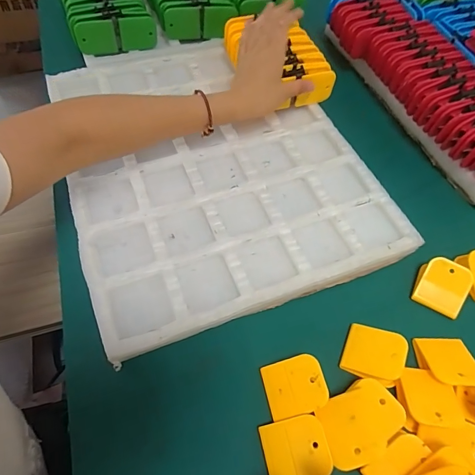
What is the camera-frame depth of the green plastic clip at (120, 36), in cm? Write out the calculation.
Edges: (74, 39), (156, 31)
Real span across the view ≈ 12.6 cm
Span in the image = √((156 - 74)² + (39 - 31)²) = 82 px
Focal length ≈ 360 px
Distance = focal length × real span / span in the image = 360 × 12.6 / 82 = 55.3 cm
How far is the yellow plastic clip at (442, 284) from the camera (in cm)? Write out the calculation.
Edges: (418, 273), (467, 297)
Real span across the view ≈ 5.9 cm
Span in the image = √((467 - 418)² + (297 - 273)²) = 55 px
Distance = focal length × real span / span in the image = 360 × 5.9 / 55 = 38.6 cm
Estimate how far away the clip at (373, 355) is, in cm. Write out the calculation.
Edges: (344, 345), (405, 363)
Real span across the view ≈ 6.2 cm
Span in the image = √((405 - 344)² + (363 - 345)²) = 64 px
Distance = focal length × real span / span in the image = 360 × 6.2 / 64 = 34.9 cm
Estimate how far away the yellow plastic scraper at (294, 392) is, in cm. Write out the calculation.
Edges: (265, 394), (324, 378)
Real span across the view ≈ 5.5 cm
Span in the image = √((324 - 265)² + (394 - 378)²) = 61 px
Distance = focal length × real span / span in the image = 360 × 5.5 / 61 = 32.5 cm
